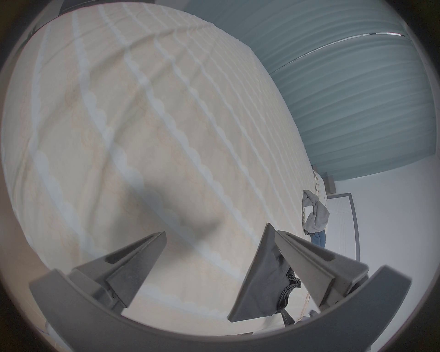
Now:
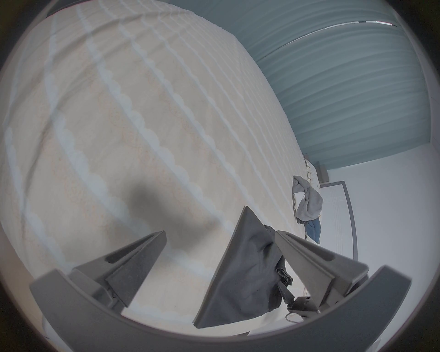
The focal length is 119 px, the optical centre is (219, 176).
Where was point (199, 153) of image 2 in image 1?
[240, 183]
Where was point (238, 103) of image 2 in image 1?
[262, 128]
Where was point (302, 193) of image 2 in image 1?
[310, 207]
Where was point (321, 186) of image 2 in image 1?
[328, 197]
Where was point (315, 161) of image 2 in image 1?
[323, 172]
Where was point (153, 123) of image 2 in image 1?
[209, 159]
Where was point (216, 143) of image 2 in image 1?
[250, 172]
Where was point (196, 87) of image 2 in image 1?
[233, 118]
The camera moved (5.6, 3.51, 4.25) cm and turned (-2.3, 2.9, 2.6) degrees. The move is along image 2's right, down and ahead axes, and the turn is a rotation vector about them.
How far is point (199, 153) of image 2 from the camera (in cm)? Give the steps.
In image 1: (240, 183)
Lens distortion: small
Without the rotation = (240, 183) rotated by (2.3, -2.9, -2.6) degrees = (234, 177)
Parallax in x = 234 − 199 = 35 px
Pixels from centre = 234 − 219 = 15 px
Depth = (focal length × move right − pixels from centre × move ahead) / parallax = (119 × 5.6 − 15 × 4.25) / 35 = (666.4 − 63.75) / 35 = 602.65 / 35 = 17.2 cm
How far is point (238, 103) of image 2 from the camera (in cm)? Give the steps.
In image 1: (262, 128)
Lens distortion: too large to triangulate
Depth ≈ 29.1 cm
